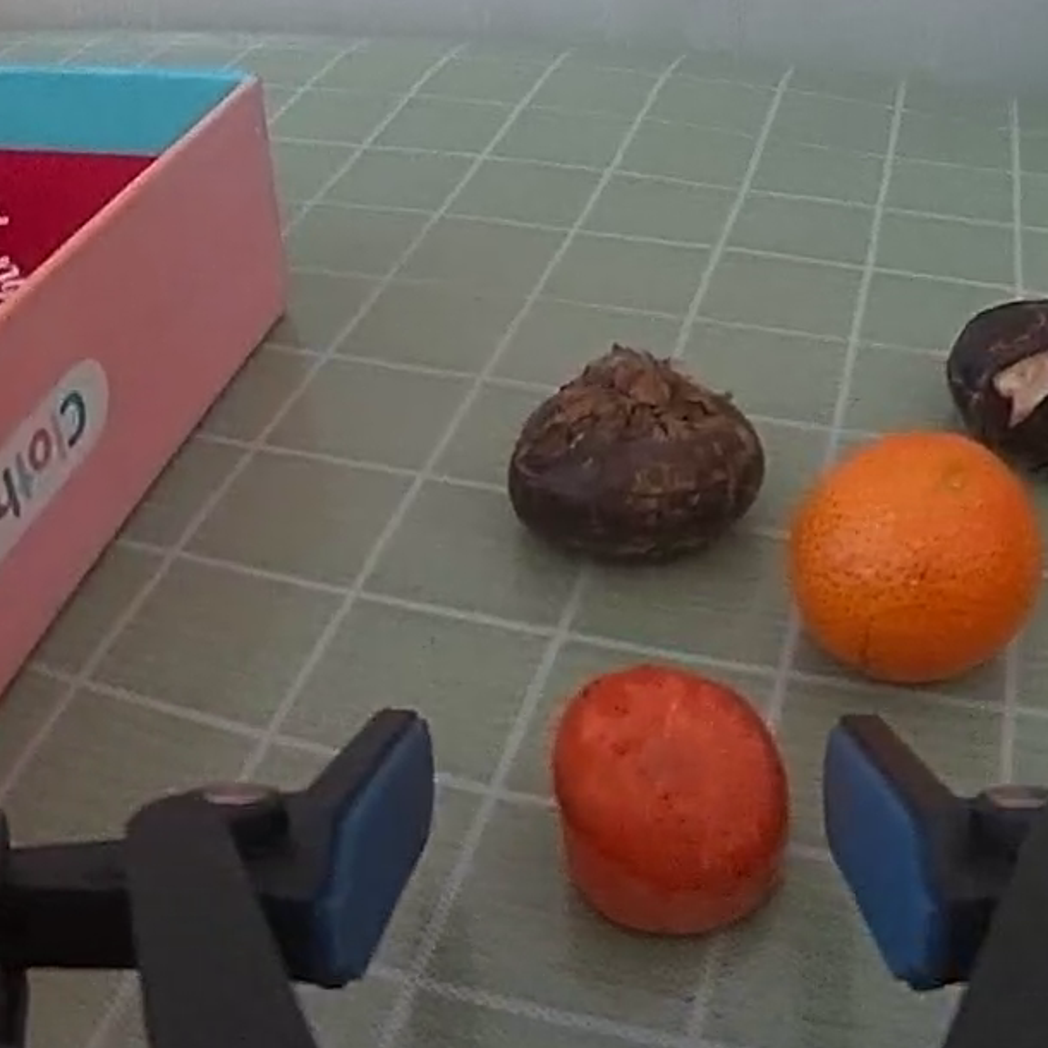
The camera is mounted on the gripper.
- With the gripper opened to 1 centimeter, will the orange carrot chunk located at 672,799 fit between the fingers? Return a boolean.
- false
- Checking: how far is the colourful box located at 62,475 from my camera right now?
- approximately 19.3 centimeters
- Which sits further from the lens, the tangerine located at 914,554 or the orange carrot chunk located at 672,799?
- the tangerine
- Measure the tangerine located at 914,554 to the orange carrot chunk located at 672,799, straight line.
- approximately 5.0 centimeters
